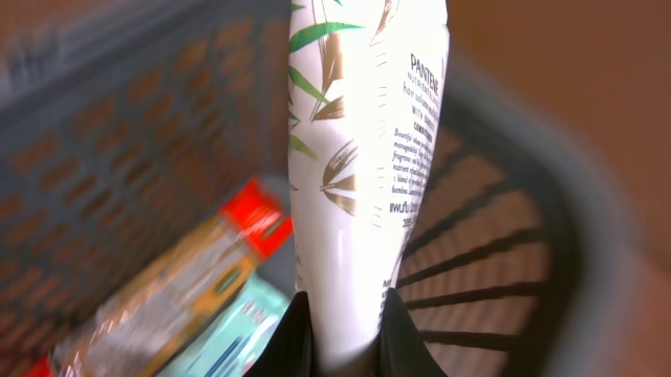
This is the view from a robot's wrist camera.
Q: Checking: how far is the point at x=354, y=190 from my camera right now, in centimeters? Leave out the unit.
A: 6.8
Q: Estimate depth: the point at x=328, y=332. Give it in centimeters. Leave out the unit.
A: 6.8
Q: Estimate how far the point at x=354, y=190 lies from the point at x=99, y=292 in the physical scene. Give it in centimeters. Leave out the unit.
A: 34.1
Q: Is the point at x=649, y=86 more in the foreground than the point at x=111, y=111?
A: No.
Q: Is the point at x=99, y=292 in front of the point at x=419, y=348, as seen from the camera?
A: No.
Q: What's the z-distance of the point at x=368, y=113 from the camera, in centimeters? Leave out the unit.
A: 6.9
